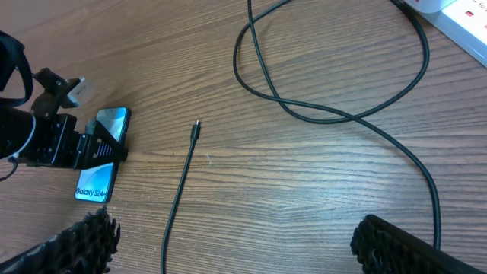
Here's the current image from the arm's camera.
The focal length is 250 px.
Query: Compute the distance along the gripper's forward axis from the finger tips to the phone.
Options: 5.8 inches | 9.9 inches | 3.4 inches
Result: 9.9 inches
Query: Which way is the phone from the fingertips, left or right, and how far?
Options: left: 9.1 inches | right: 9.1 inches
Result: left: 9.1 inches
